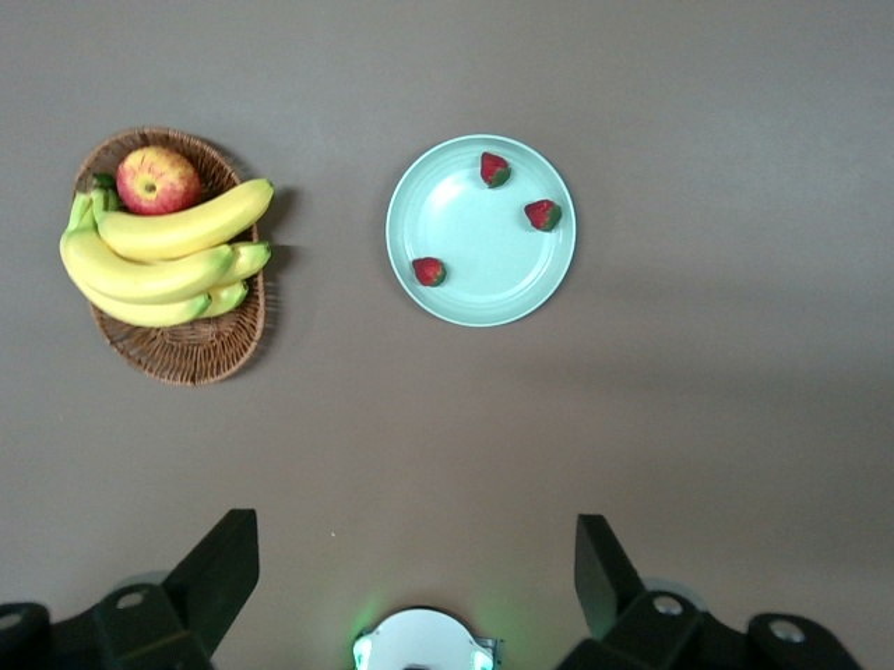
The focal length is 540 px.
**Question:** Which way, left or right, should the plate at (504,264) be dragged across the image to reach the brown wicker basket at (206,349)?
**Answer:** left

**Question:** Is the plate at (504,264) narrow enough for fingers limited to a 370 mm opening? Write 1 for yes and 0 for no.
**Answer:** 1

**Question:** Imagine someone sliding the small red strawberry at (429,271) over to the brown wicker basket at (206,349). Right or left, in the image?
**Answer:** left

